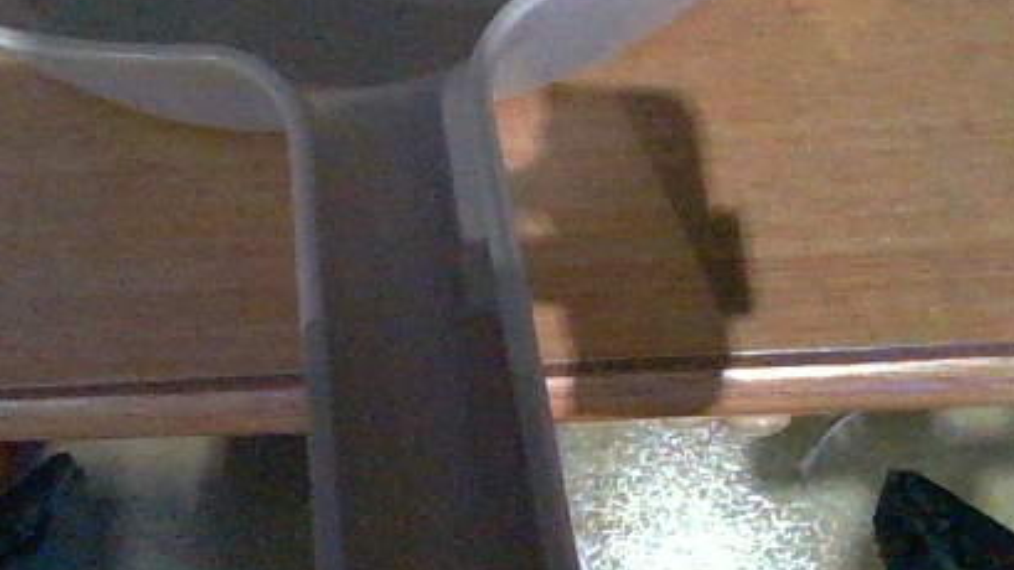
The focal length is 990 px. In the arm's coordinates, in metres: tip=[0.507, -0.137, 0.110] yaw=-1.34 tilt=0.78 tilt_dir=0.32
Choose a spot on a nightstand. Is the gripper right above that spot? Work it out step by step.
Nightstand: at (891, 179)
Where the gripper would land: (476, 507)
Error right in the picture ~ 0.085 m
Error up in the picture ~ 0.068 m
Picture right, in the arm's axes = (cos(yaw), sin(yaw)) = (cos(-1.34), sin(-1.34)) = (0.229, -0.973)
Picture up, in the arm's axes = (-sin(yaw), cos(yaw)) = (0.973, 0.229)
Move = error right * picture right + error up * picture up = 0.085 * (0.229, -0.973) + 0.068 * (0.973, 0.229) = (0.086, -0.067) m
New position = tip + move = (0.507, -0.137) + (0.086, -0.067) = (0.593, -0.204) m
Length of the move = sqrt(0.086**2 + (-0.067)**2) = 0.109 m
Lined up (within 0.02 m)? 0.109 >= 0.02, so no
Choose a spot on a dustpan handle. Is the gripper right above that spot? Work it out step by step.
Dustpan handle: at (400, 429)
Where the gripper would land: (476, 507)
Error right in the picture ~ -0.010 m
Error up in the picture ~ 0.011 m
Picture right, in the arm's axes = (cos(yaw), sin(yaw)) = (cos(-1.34), sin(-1.34)) = (0.229, -0.973)
Picture up, in the arm's axes = (-sin(yaw), cos(yaw)) = (0.973, 0.229)
Move = error right * picture right + error up * picture up = -0.010 * (0.229, -0.973) + 0.011 * (0.973, 0.229) = (0.008, 0.012) m
New position = tip + move = (0.507, -0.137) + (0.008, 0.012) = (0.515, -0.125) m
Length of the move = sqrt(0.008**2 + 0.012**2) = 0.014 m
Lined up (within 0.02 m)? 0.014 < 0.02, so yes
